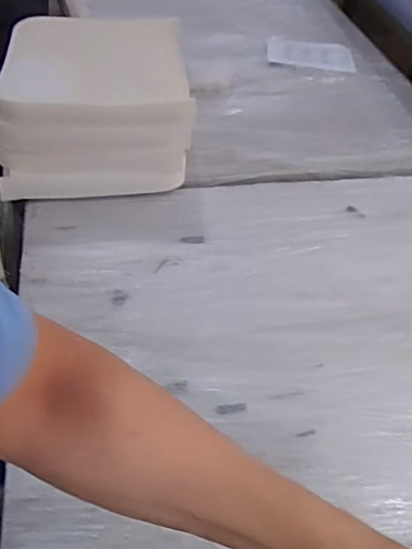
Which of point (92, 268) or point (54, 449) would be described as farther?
point (92, 268)

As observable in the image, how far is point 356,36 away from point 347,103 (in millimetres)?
647

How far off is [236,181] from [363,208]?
11.87 inches

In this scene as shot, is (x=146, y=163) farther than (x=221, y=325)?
Yes

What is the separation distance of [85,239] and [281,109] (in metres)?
0.740

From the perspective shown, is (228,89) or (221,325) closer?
(221,325)

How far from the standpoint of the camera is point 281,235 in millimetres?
1212

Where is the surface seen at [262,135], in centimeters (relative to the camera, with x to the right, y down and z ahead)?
(14.8, -36.9, 145.5)

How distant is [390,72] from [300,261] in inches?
43.54

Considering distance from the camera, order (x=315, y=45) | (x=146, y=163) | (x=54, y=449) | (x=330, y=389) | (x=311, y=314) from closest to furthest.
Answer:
(x=54, y=449) → (x=330, y=389) → (x=311, y=314) → (x=146, y=163) → (x=315, y=45)

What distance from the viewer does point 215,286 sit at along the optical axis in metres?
1.097

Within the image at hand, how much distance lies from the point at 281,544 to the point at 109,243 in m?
0.858

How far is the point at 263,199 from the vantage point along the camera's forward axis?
1288 millimetres

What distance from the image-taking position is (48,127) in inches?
44.11

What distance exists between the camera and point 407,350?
103.3 cm

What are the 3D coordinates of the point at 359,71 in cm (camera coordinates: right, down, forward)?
(51.1, -67.9, 183.6)

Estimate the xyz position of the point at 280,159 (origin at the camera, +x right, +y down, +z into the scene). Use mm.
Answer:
(187, -289, 1389)

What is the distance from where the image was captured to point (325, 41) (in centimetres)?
200.9

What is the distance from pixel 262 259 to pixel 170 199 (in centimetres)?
26.0

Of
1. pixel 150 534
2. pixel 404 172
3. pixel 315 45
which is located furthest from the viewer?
pixel 315 45

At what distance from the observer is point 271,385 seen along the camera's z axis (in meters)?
0.957

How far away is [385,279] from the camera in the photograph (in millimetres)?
1167

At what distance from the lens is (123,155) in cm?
118.5
